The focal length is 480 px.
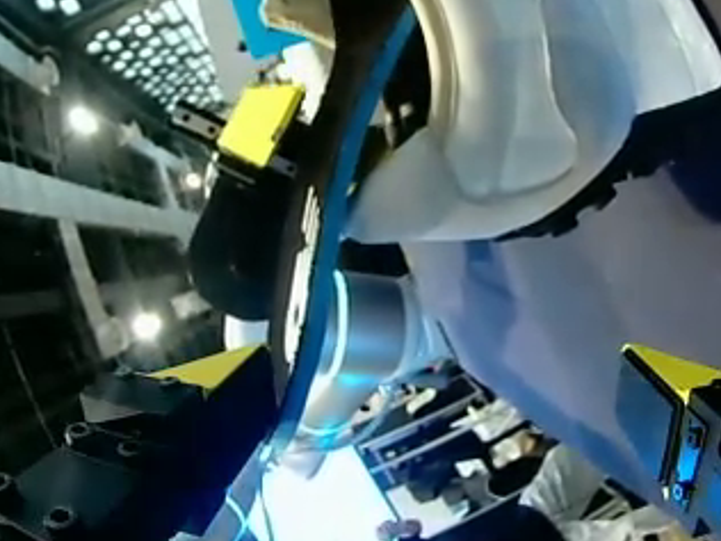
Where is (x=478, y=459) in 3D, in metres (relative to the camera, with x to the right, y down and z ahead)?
(0.879, 1.574, 3.628)

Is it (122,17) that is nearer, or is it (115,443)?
(115,443)

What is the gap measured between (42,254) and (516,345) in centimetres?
634.7

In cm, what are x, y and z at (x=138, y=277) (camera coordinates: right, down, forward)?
(-330.0, 22.8, 659.8)

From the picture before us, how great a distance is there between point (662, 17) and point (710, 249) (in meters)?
0.10

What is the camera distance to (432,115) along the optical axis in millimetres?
116

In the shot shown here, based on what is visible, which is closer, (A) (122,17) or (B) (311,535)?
(B) (311,535)

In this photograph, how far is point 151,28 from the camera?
5.89 meters

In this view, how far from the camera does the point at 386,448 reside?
4.34 metres

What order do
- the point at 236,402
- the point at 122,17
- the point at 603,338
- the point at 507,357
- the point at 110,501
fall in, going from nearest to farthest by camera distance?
the point at 110,501
the point at 236,402
the point at 603,338
the point at 507,357
the point at 122,17

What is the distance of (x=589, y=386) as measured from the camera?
33.3cm

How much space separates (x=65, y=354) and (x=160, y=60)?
4.43 m

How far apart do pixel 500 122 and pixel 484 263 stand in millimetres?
362

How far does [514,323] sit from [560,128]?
0.36m

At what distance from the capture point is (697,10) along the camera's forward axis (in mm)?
102

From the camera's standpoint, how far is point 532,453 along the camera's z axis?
11.330 feet

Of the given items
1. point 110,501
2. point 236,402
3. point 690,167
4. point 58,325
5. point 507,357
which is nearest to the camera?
point 110,501

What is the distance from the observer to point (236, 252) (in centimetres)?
24.7

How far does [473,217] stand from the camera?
126 mm

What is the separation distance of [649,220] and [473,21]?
0.13 meters

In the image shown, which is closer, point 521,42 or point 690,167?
point 521,42

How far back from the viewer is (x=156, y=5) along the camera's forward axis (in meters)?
5.79

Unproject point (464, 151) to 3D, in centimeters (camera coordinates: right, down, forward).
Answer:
(2.6, -2.9, 11.5)
